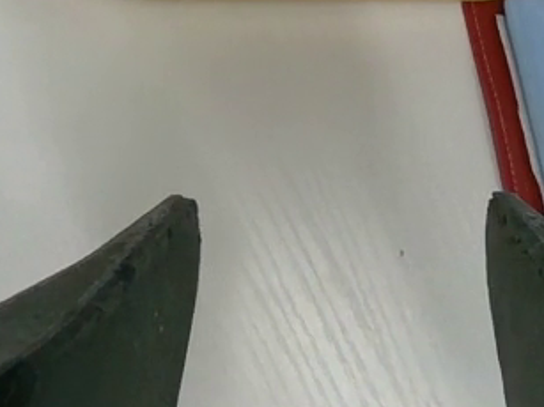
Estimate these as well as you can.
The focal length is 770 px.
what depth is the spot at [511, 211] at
13 cm.

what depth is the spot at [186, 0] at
26 cm.

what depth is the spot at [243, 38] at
26 cm.

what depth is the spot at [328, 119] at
26 cm.

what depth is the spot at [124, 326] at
10 cm.

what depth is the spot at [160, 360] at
12 cm.

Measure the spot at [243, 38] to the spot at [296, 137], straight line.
4 cm.

